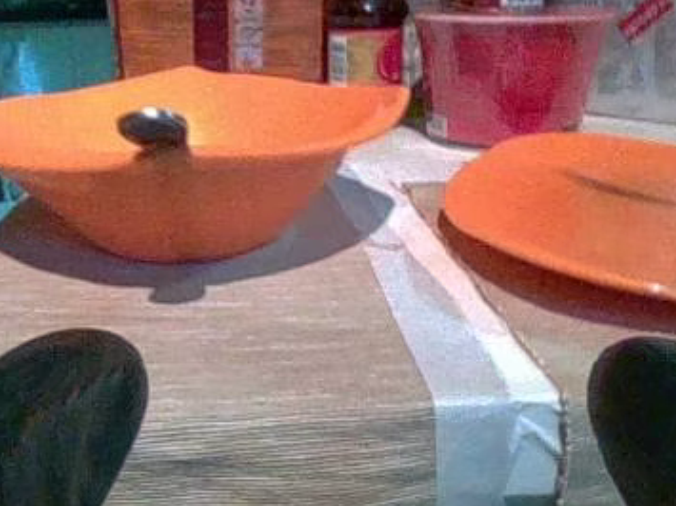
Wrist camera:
* **the spot at [389, 67] depth from viewpoint:** 549 mm
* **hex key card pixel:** No hex key card in view
* **distance from camera to the spot at [341, 143]:** 284 mm
* **the bowl located at [168, 175] or the spot at [252, 495] farther away:** The bowl located at [168, 175]
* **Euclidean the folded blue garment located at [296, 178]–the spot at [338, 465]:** Not in the image
